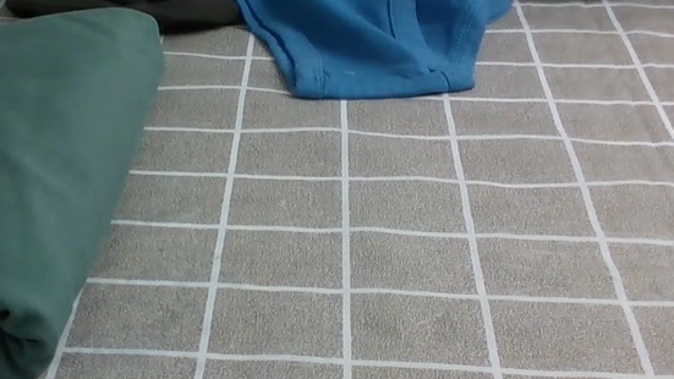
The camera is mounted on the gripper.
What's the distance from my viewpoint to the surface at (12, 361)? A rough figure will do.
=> 13 in.
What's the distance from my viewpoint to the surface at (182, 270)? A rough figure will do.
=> 16 in.
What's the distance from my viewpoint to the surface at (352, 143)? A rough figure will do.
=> 19 in.
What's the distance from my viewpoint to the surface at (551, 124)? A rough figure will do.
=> 20 in.
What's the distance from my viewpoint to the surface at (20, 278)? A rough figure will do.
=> 13 in.
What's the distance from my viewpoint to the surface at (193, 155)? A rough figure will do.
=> 19 in.
